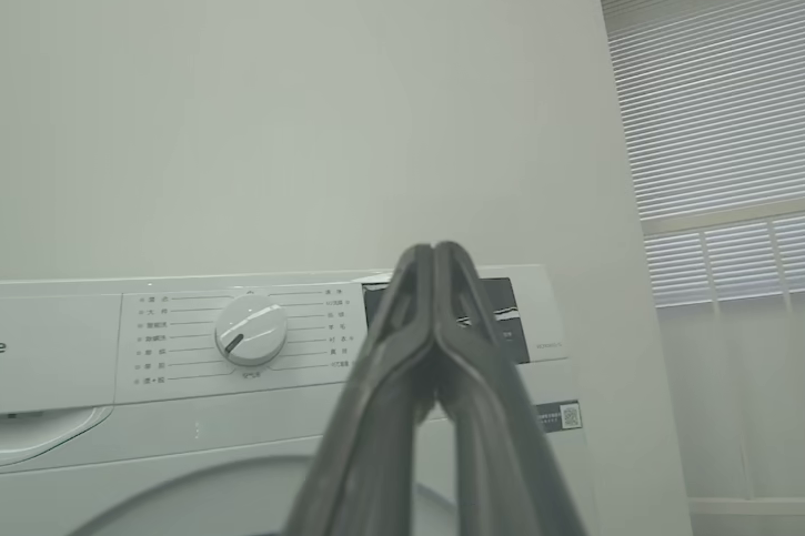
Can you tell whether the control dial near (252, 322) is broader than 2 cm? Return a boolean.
true
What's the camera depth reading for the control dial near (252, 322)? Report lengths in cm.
45.5 cm, roughly.
